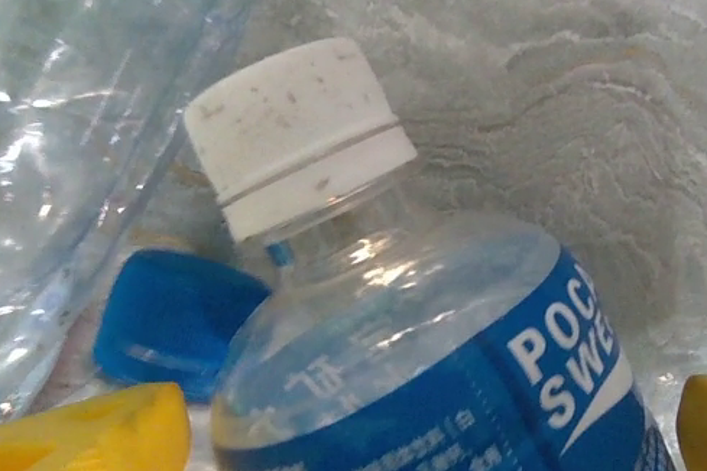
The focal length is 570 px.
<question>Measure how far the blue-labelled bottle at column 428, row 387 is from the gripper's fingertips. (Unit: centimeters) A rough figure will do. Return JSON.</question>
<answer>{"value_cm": 3}</answer>
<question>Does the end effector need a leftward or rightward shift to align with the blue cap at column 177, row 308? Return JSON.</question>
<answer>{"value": "left"}</answer>
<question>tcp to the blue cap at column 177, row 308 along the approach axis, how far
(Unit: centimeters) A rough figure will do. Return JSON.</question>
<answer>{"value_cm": 2}</answer>
